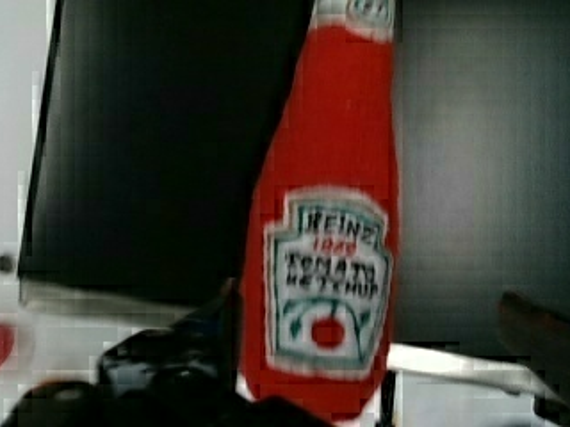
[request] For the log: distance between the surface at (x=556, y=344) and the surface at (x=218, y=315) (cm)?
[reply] 8.5 centimetres
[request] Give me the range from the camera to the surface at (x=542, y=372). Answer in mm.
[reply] 148 millimetres
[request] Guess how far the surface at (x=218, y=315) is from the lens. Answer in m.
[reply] 0.133 metres
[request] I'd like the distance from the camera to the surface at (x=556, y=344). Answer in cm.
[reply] 14.1 centimetres
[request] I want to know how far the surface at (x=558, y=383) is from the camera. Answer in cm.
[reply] 14.1 centimetres
